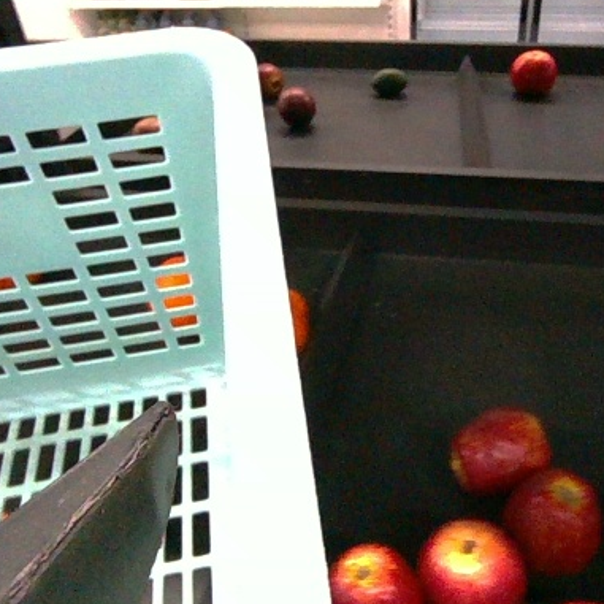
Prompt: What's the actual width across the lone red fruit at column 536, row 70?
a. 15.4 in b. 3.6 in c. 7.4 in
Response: b.

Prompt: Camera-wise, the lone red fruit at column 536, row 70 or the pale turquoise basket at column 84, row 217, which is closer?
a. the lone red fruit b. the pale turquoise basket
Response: b.

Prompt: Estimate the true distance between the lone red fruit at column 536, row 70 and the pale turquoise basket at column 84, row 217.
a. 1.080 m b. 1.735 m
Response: a.

